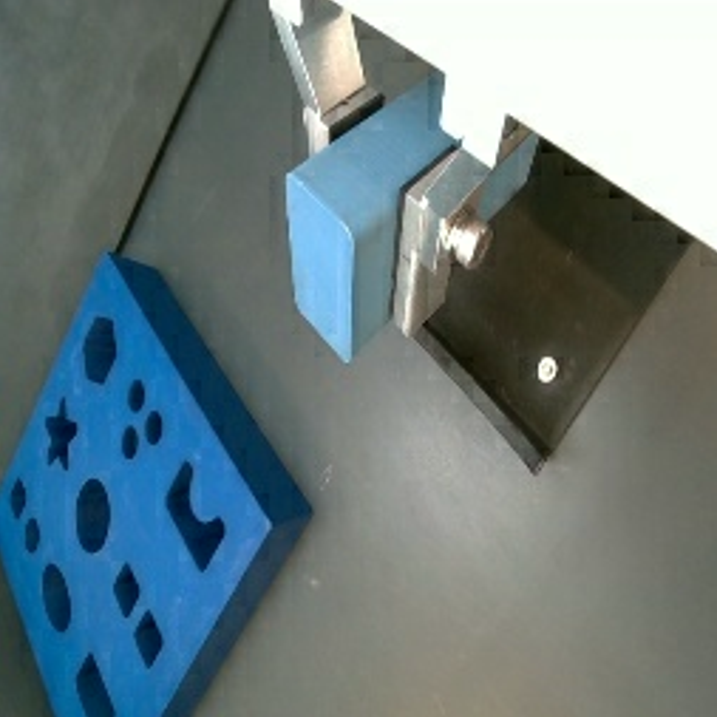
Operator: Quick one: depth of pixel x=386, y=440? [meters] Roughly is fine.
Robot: It's roughly 0.29 meters from the lens.
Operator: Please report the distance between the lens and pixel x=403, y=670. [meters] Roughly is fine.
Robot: The depth is 0.28 meters.
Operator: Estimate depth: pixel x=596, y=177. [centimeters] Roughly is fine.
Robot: Somewhere near 22 centimeters.
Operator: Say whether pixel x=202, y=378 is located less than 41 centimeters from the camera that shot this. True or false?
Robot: true
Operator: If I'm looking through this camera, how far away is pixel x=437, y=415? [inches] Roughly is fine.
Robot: It's roughly 11 inches from the lens.
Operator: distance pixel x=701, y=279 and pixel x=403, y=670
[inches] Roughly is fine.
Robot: The distance is about 9 inches.
